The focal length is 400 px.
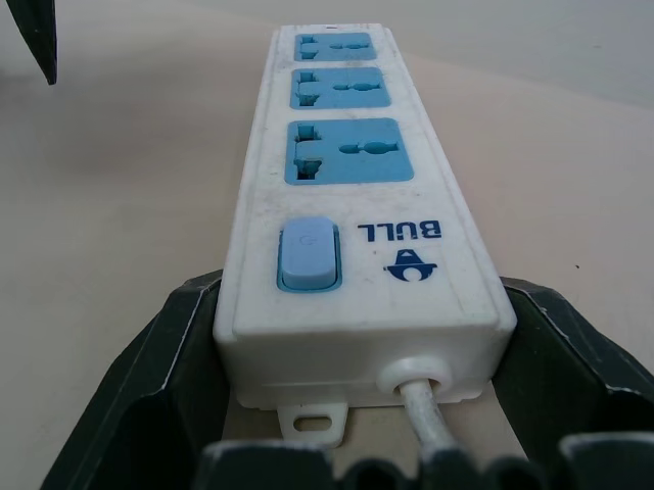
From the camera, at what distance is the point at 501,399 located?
0.079 metres

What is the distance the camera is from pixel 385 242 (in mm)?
84

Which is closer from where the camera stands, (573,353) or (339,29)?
(573,353)

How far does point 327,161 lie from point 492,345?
0.060 m

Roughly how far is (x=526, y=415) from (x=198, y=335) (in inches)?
2.34

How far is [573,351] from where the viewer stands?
2.44 inches

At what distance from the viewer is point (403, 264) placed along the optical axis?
80 millimetres

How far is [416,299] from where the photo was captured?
0.074m

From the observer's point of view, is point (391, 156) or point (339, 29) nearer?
point (391, 156)

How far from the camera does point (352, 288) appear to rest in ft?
0.248

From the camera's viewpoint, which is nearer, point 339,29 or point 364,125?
point 364,125

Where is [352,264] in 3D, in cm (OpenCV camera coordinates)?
(0.6, 0.4, 8.0)

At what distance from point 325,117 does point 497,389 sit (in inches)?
3.47

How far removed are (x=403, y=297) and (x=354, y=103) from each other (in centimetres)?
8.0

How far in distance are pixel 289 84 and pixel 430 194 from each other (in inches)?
2.96

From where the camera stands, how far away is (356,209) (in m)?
0.092

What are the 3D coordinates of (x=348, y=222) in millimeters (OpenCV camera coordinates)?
(6, -5, 89)

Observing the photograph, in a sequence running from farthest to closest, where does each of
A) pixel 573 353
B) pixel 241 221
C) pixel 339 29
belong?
pixel 339 29 → pixel 241 221 → pixel 573 353

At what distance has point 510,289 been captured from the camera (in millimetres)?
77

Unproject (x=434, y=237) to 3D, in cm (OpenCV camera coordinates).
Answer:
(2.4, -0.2, 8.5)

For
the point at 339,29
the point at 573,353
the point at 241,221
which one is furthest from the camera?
the point at 339,29

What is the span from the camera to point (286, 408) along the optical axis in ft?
0.282

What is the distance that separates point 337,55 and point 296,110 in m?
0.049
